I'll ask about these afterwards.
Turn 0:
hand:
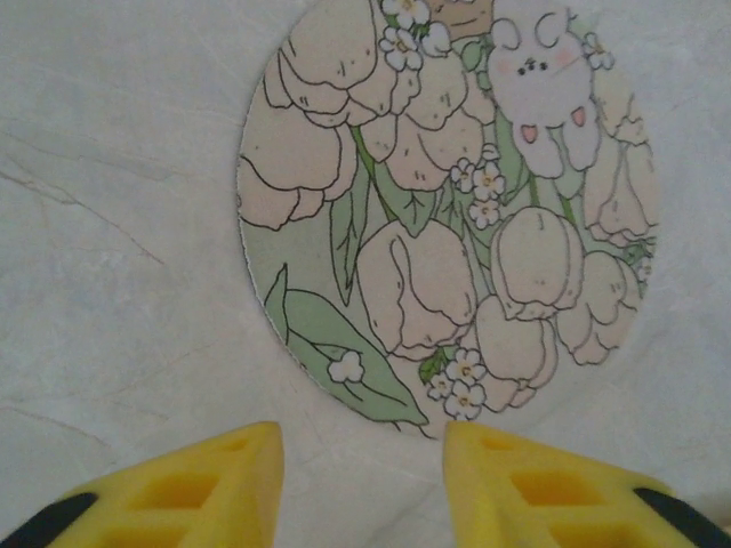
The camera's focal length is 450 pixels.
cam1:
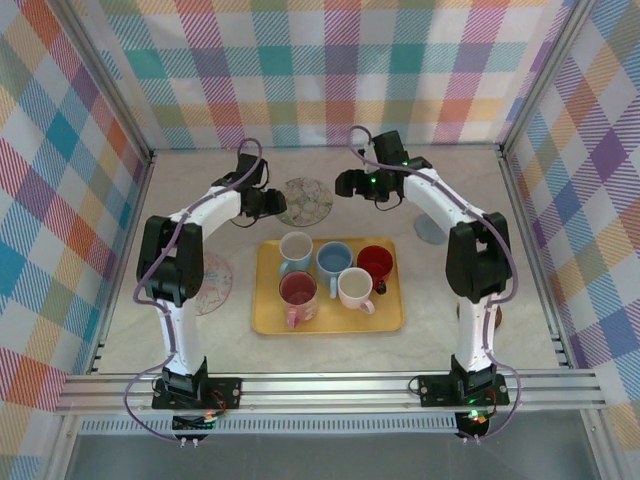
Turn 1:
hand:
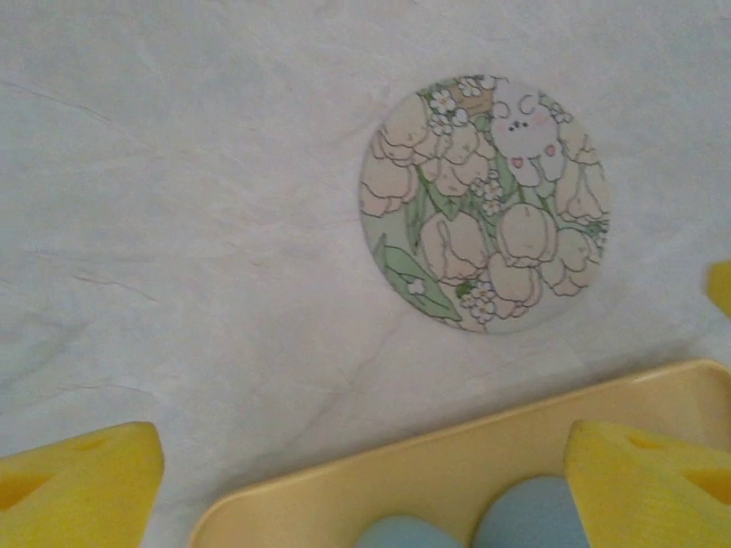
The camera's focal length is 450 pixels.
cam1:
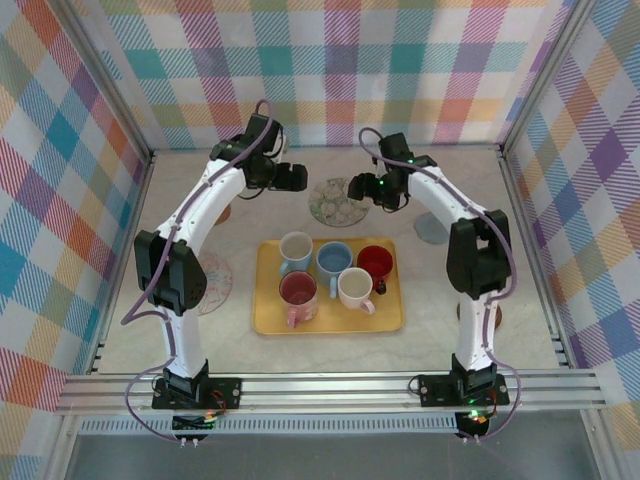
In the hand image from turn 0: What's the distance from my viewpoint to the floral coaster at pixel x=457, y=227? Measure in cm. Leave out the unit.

16.6

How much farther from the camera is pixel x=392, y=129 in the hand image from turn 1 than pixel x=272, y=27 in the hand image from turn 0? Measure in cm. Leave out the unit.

15.5

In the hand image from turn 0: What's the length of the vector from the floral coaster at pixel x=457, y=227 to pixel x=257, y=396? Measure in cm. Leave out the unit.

9.2

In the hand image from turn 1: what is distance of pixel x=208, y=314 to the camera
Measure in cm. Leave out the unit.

27.1

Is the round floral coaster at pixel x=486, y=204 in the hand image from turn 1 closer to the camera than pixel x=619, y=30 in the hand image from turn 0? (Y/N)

N

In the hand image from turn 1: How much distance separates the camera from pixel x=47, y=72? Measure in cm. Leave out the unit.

26.9

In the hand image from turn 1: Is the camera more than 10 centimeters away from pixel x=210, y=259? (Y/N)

Y

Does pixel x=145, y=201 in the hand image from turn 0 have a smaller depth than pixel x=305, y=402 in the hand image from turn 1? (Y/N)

Y

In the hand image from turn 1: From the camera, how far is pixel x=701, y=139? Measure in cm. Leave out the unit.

34.1

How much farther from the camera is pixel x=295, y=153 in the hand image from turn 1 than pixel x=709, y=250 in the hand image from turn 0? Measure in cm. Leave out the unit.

7.6

